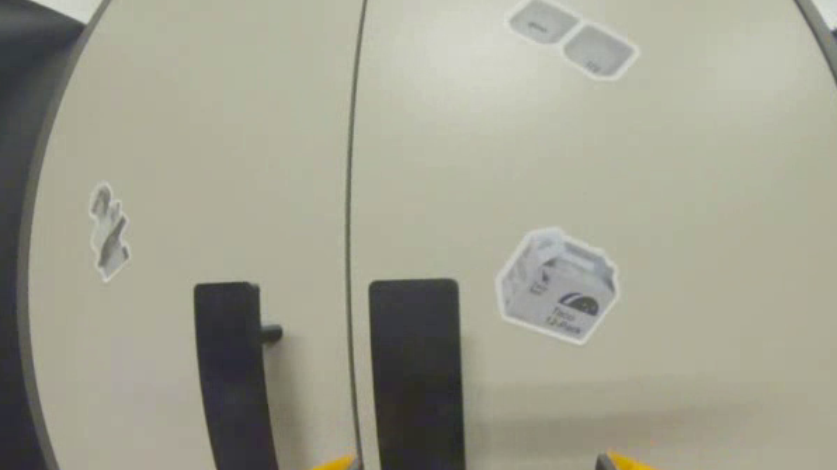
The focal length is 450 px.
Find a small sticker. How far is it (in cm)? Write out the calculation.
Position in the image: (555, 282)
Edges: (507, 260), (608, 313)
Span in the image = √((608 - 507)² + (313 - 260)²) = 114 px
True span ≈ 4.5 cm
Depth = focal length · true span / span in the image = 450 · 4.5 / 114 = 17.8 cm
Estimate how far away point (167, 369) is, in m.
0.18
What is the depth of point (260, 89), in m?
0.18
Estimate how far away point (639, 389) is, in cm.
16.5
